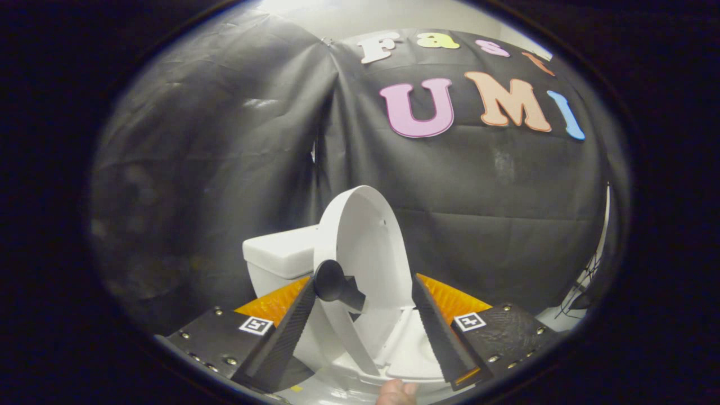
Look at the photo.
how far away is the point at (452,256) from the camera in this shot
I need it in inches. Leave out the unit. 25
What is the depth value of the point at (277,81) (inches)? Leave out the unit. 20
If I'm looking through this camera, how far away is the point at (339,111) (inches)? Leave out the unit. 29
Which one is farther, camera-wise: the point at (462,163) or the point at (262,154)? point at (462,163)
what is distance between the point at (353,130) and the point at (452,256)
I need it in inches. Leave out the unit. 29
